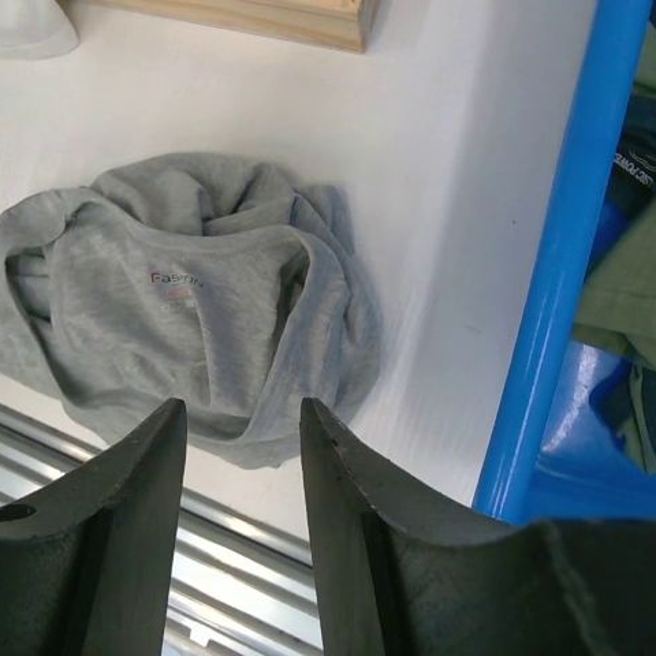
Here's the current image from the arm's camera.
which way sideways does the grey knit seen at (193, 279) need to go in the picture to line up with the gripper? Format: JSON
Answer: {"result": "right"}
If the gripper's fingertips can travel only 40 centimeters, is the blue bin seen at (554, 463) within reach? Format: JSON
Answer: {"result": true}
To land on the grey knit seen at (193, 279), should the blue bin seen at (554, 463) move up or down on screen? Format: JSON
Answer: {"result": "up"}
Can you tell me whether moving the gripper 20 centimeters forward would bring its fingertips beyond the grey knit seen at (193, 279)? Format: JSON
Answer: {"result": true}
